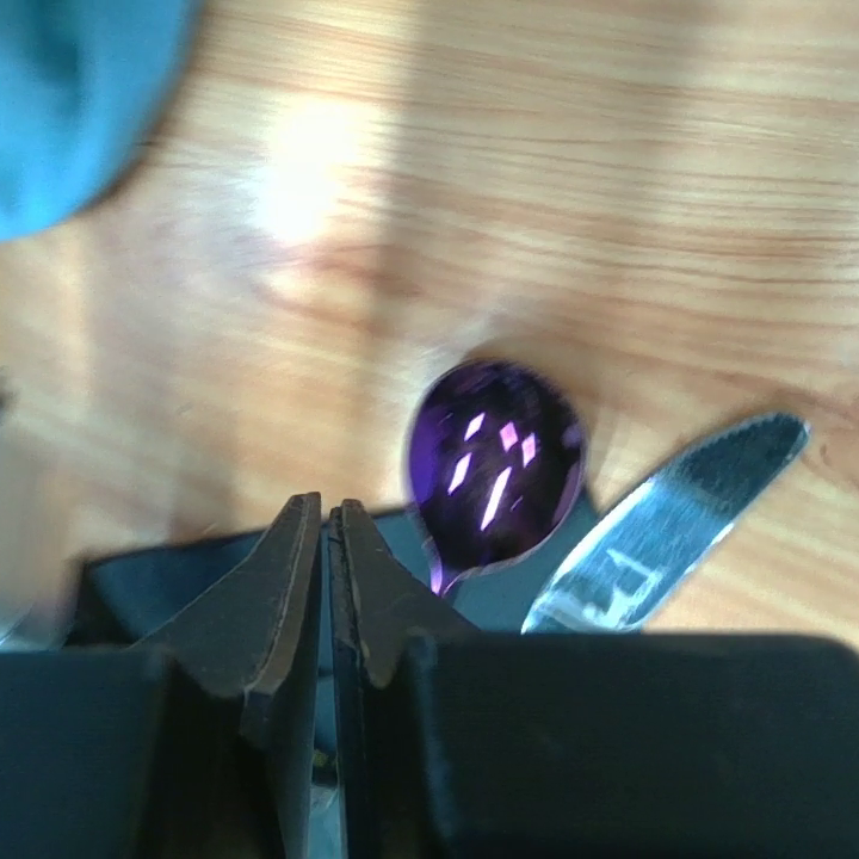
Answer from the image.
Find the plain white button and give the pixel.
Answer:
I'd need a view that shows the plain white button, and this one doesn't.
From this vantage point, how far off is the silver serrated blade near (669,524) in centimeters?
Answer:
16.0 cm.
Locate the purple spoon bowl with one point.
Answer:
(495,464)
